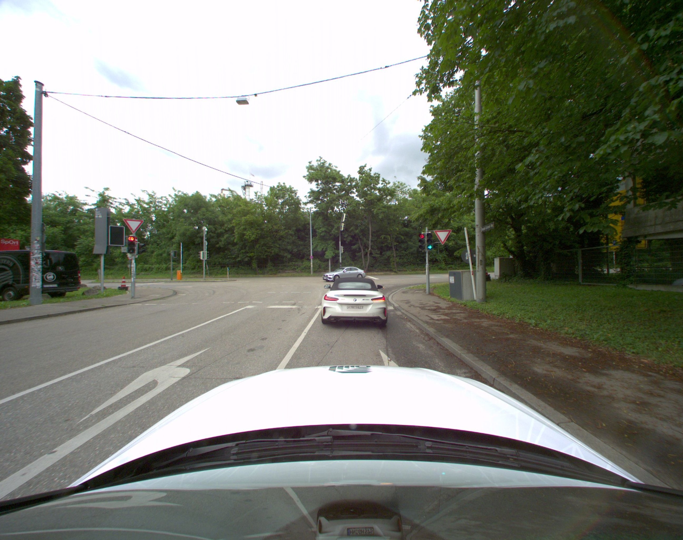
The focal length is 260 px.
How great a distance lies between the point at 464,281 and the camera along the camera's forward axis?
34.1 ft

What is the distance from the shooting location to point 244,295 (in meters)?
14.4

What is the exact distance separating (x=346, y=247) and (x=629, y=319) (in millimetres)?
37455

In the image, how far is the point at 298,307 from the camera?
1024cm

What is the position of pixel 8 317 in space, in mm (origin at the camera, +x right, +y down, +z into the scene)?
(-10638, 1511, 8057)

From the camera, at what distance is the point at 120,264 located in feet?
137

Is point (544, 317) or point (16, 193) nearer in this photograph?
point (544, 317)

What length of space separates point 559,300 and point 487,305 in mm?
2122

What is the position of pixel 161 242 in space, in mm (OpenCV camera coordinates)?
(-30164, -4224, 41709)

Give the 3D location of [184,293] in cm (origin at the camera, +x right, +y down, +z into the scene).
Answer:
(-1070, 160, 1687)

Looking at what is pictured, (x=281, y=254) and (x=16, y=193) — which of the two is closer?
(x=16, y=193)

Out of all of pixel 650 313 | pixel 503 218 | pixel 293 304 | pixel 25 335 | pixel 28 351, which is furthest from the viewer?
pixel 503 218

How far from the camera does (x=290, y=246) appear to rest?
3869 centimetres

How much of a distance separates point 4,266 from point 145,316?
895 cm

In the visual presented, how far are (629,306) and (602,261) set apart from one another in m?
15.2

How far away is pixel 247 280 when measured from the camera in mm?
30366

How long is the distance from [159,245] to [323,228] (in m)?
28.3

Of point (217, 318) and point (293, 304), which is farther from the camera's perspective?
point (293, 304)

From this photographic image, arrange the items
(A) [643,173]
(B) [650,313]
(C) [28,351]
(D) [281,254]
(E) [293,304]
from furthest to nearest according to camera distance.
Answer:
(D) [281,254] > (E) [293,304] > (B) [650,313] > (C) [28,351] > (A) [643,173]

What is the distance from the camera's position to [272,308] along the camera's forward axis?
33.2 ft

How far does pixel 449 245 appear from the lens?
39.8 meters

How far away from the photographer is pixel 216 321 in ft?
25.0

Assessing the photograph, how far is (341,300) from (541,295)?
8151 millimetres
